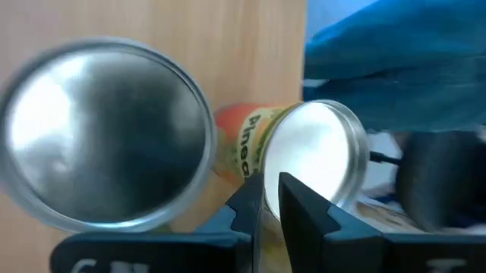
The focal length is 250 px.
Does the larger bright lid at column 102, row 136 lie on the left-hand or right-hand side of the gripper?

Left.

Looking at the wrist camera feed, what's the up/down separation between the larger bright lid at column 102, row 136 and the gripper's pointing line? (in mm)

27 mm up.

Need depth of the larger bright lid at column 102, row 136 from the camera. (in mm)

85 mm.

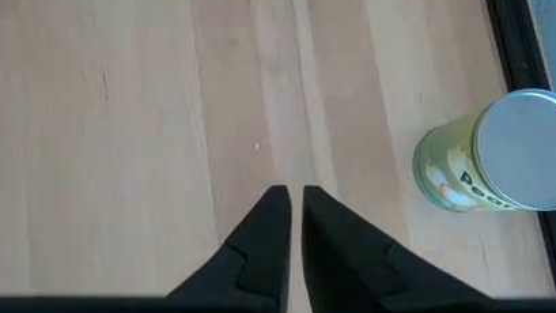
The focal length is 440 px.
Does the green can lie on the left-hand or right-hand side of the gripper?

Right.

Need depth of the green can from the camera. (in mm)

243 mm.

